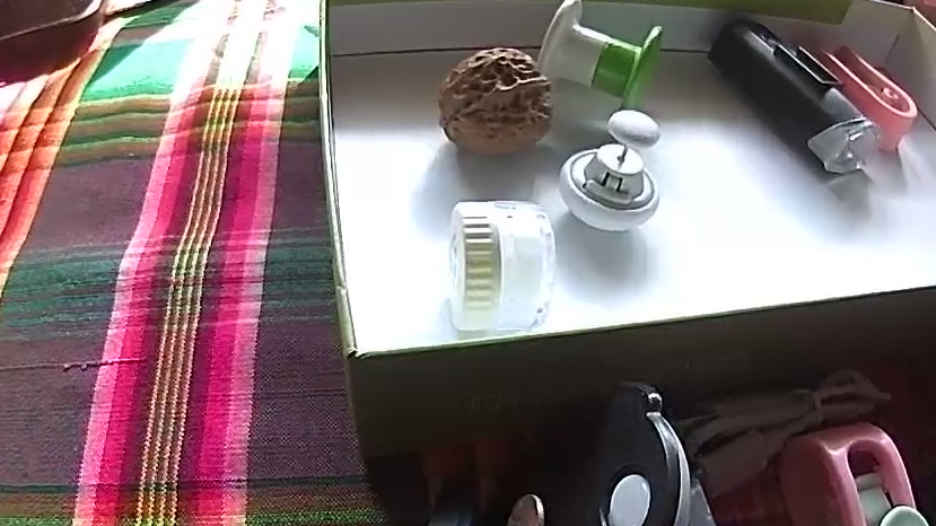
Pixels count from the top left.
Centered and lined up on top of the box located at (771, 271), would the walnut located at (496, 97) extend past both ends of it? no
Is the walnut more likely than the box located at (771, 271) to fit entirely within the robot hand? yes
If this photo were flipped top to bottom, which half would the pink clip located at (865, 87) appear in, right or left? right
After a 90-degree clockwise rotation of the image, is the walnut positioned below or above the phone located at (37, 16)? below
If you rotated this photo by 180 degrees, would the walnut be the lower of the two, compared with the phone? no
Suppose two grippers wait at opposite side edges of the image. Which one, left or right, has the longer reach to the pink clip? left
